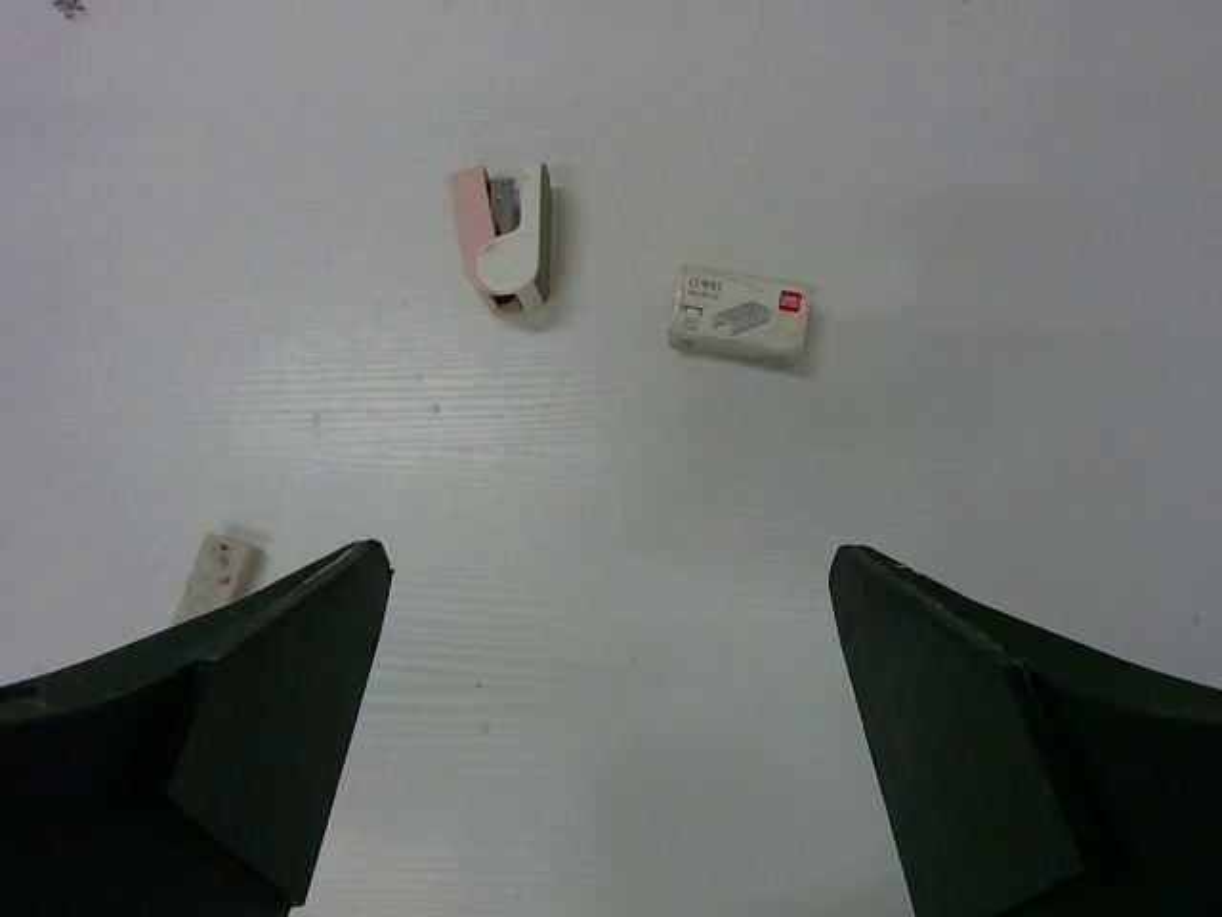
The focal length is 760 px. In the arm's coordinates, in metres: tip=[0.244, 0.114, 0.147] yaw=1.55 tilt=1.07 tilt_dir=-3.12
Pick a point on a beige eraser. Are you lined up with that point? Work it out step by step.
Beige eraser: pixel (216, 575)
Spot straight below the gripper: (640, 591)
Offset right in the image ≈ -0.169 m
Offset up in the image ≈ 0.005 m
Image right, in the arm's axes = (cos(yaw), sin(yaw)) = (cos(1.55), sin(1.55)) = (0.021, 1.000)
Image up, in the arm's axes = (-sin(yaw), cos(yaw)) = (-1.000, 0.021)
Move = offset right · image right + offset up · image up = -0.169 · (0.021, 1.000) + 0.005 · (-1.000, 0.021) = (-0.009, -0.169) m
New position = tip + move = (0.244, 0.114) + (-0.009, -0.169) = (0.235, -0.055) m
Length of the move = √((-0.009)² + (-0.169)²) = 0.169 m
Lined up (within 0.02 m)? 0.169 ≥ 0.02, so no
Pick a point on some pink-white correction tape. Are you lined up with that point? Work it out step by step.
Pink-white correction tape: pixel (506, 237)
Spot straight below the gripper: (640, 591)
Offset right in the image ≈ -0.051 m
Offset up in the image ≈ 0.139 m
Image right, in the arm's axes = (cos(yaw), sin(yaw)) = (cos(1.55), sin(1.55)) = (0.021, 1.000)
Image up, in the arm's axes = (-sin(yaw), cos(yaw)) = (-1.000, 0.021)
Move = offset right · image right + offset up · image up = -0.051 · (0.021, 1.000) + 0.139 · (-1.000, 0.021) = (-0.140, -0.048) m
New position = tip + move = (0.244, 0.114) + (-0.140, -0.048) = (0.104, 0.066) m
Length of the move = √((-0.140)² + (-0.048)²) = 0.148 m
Lined up (within 0.02 m)? 0.148 ≥ 0.02, so no
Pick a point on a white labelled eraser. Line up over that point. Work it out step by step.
White labelled eraser: pixel (743, 316)
Spot straight below the gripper: (640, 591)
Offset right in the image ≈ 0.043 m
Offset up in the image ≈ 0.107 m
Image right, in the arm's axes = (cos(yaw), sin(yaw)) = (cos(1.55), sin(1.55)) = (0.021, 1.000)
Image up, in the arm's axes = (-sin(yaw), cos(yaw)) = (-1.000, 0.021)
Move = offset right · image right + offset up · image up = 0.043 · (0.021, 1.000) + 0.107 · (-1.000, 0.021) = (-0.106, 0.045) m
New position = tip + move = (0.244, 0.114) + (-0.106, 0.045) = (0.138, 0.159) m
Length of the move = √((-0.106)² + 0.045²) = 0.115 m
Lined up already (within 0.02 m)? 0.115 ≥ 0.02, so no
